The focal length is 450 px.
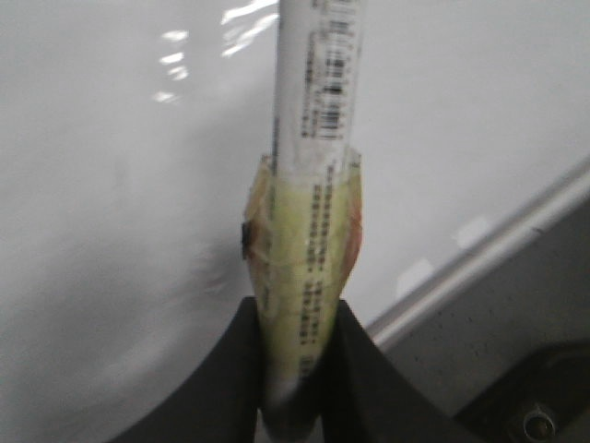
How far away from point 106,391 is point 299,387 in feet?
0.353

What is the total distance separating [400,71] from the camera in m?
0.183

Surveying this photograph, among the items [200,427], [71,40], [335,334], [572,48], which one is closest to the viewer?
[200,427]

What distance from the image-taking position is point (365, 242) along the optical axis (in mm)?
192

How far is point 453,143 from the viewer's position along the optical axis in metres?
0.195

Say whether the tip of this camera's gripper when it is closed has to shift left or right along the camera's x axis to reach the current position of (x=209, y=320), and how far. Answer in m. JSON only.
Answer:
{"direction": "left", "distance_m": 0.034}

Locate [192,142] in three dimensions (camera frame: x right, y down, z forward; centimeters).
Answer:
(-3.8, -2.2, 16.8)

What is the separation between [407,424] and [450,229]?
151 millimetres

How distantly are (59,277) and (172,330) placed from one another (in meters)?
0.045

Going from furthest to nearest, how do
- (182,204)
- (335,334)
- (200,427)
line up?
(182,204) → (335,334) → (200,427)

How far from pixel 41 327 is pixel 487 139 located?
0.192 metres

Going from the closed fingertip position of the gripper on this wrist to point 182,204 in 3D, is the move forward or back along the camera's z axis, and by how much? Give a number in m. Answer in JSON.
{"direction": "forward", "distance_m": 0.055}

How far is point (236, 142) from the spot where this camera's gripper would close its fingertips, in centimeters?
8.2

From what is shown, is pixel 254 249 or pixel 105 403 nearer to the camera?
pixel 254 249

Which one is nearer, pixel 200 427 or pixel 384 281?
pixel 200 427

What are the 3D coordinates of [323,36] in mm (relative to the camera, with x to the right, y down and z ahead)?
(5, -29, 79)

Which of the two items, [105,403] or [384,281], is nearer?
[105,403]

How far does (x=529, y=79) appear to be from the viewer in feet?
0.648

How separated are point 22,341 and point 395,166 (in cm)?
15.6

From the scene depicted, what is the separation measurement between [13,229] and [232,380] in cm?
11.9

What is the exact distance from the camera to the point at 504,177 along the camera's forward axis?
205mm

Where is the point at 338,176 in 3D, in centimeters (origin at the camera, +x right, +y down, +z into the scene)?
(0.8, -0.5, 8.8)

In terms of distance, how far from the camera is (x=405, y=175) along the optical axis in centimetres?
19.0

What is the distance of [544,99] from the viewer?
20.1 cm

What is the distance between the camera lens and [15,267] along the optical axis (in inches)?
6.27

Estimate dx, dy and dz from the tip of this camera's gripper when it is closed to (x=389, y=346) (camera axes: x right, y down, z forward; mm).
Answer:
(46, 36, 103)

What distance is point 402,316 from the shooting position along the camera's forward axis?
0.218 meters
